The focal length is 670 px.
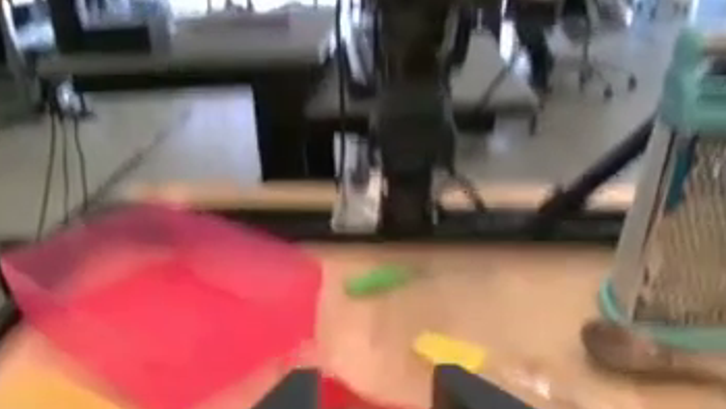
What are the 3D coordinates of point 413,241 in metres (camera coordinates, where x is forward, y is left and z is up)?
(0.751, -0.054, -0.043)

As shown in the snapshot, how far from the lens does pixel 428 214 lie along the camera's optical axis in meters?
0.75

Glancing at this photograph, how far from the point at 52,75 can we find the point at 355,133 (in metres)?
0.51

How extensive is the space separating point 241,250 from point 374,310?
5.47 inches

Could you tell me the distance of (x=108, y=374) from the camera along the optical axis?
49.7cm

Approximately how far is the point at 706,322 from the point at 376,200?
0.37 metres

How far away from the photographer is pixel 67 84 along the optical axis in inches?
43.00

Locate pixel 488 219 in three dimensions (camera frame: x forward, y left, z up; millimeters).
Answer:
(759, -136, -18)

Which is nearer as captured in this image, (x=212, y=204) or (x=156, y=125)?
(x=212, y=204)

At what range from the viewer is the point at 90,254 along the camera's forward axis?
673mm

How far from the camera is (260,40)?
1.15m

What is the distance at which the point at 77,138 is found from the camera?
3928 millimetres

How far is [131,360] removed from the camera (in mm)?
455

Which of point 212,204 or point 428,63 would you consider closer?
point 428,63

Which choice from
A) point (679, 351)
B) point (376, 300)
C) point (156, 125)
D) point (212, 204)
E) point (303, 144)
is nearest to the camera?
point (679, 351)

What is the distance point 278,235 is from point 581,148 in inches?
119.92

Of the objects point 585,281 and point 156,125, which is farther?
point 156,125

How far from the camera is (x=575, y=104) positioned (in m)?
4.27

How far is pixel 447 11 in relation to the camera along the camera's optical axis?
0.47 meters

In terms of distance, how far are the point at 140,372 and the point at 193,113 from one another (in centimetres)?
400.3

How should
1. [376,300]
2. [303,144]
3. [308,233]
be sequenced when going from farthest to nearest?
[303,144] → [308,233] → [376,300]

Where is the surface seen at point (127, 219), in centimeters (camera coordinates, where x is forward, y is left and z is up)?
(70.8, 25.4, -1.6)

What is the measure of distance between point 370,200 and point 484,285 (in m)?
0.20
